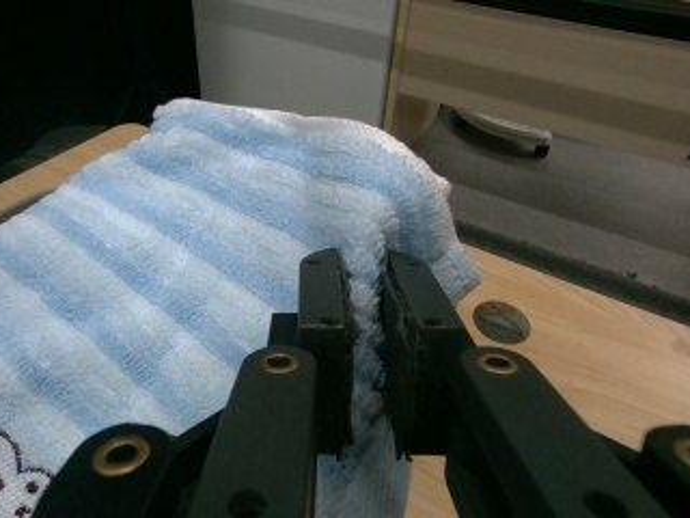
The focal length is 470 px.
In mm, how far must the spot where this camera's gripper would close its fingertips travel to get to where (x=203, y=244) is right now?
42

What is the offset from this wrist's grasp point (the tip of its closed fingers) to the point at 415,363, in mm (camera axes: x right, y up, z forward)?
(9, -10, -36)

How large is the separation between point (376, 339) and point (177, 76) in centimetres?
153.9

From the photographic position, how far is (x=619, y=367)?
39.0 cm

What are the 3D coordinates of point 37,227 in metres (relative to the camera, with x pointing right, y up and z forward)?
(-0.088, 0.009, 0.129)

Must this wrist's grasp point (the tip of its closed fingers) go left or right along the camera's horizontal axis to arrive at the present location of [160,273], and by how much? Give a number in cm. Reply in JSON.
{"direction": "left", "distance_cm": 4.9}

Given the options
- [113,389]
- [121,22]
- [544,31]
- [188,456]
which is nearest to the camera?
[188,456]

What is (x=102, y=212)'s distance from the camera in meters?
0.135

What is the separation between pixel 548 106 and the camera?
1.292 m

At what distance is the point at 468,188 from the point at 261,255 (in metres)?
1.613

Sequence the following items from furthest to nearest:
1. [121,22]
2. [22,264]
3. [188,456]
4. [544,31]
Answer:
[121,22]
[544,31]
[22,264]
[188,456]

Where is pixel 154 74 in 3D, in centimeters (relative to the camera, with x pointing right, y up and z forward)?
(-58.6, 56.6, 140.0)

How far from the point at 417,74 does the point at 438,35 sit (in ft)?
0.402

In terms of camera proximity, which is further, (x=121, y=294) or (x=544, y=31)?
(x=544, y=31)

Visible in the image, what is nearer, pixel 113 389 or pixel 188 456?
pixel 188 456

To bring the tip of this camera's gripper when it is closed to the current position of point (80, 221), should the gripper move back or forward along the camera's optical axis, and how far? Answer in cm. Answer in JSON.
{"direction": "forward", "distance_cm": 1.9}

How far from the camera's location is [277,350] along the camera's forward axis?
2.85 inches

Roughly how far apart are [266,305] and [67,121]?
1.649m

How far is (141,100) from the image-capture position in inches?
57.28

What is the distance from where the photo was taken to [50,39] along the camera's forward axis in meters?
1.268

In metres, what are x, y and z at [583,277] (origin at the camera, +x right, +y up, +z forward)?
(0.672, -0.052, 1.363)

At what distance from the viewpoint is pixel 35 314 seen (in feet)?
0.347

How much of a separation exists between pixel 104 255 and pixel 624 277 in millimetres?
1521

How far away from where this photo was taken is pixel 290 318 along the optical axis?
8.7cm

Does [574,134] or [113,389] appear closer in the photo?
[113,389]

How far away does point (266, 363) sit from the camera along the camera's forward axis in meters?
0.070

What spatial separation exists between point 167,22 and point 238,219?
1.422 meters
